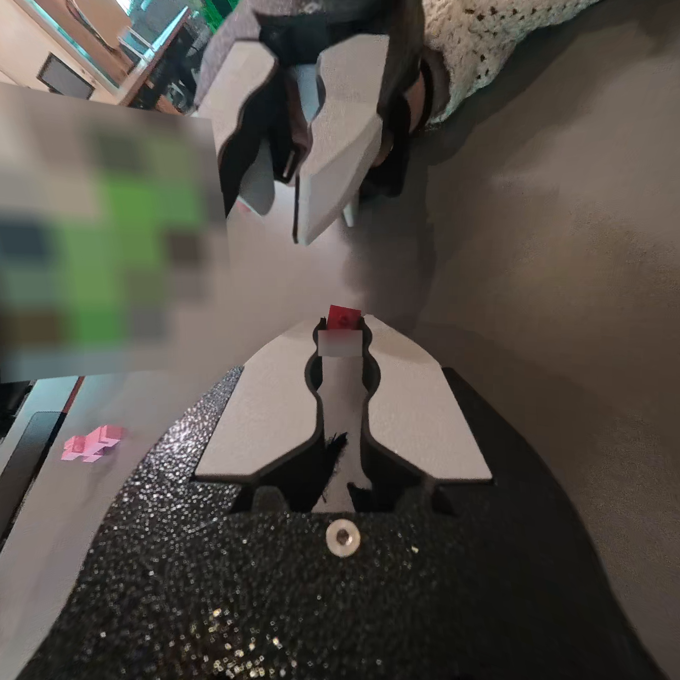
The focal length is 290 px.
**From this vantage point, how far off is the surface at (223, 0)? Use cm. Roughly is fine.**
20

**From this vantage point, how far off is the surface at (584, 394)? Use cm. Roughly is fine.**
11

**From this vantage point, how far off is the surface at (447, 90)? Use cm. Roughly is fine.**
19

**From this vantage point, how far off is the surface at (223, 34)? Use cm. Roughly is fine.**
13

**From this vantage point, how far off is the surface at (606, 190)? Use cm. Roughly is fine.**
13

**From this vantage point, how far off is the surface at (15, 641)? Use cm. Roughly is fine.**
21

